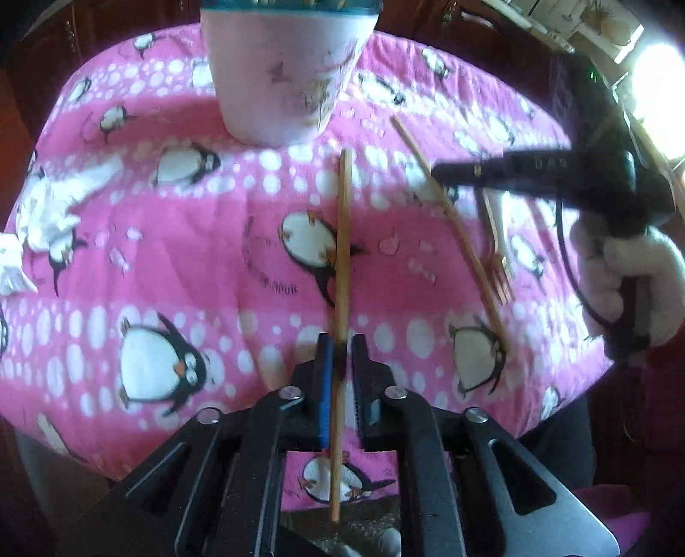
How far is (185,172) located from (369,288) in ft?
0.48

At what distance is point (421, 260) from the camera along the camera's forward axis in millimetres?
165

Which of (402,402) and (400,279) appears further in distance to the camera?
(400,279)

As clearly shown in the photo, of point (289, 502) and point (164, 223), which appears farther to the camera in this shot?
point (164, 223)

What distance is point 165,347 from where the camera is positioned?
111mm

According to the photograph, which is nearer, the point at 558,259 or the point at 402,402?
the point at 402,402

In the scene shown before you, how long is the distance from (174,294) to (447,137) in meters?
0.28

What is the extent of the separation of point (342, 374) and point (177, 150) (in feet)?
0.63

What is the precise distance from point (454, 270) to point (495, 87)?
1.130 feet

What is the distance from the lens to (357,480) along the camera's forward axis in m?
0.11

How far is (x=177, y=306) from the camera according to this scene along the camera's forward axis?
4.73 inches

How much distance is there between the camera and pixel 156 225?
13.2 centimetres

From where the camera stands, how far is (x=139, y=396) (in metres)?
0.10

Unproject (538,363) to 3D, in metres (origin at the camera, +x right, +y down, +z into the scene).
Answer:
(0.158, 0.066, 0.157)

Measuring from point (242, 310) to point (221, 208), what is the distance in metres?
0.07

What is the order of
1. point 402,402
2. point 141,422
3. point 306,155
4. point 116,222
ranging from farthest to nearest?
1. point 306,155
2. point 116,222
3. point 141,422
4. point 402,402

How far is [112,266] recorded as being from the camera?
11.5 cm

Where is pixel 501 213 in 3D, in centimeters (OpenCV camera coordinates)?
(15.1, -6.2, 20.5)

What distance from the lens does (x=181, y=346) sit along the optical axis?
0.11 metres

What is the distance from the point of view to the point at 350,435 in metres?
0.12

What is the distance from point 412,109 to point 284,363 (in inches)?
11.04

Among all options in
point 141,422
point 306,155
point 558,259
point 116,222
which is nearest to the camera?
point 141,422

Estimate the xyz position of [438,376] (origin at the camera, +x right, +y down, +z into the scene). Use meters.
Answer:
(0.058, 0.056, 0.138)
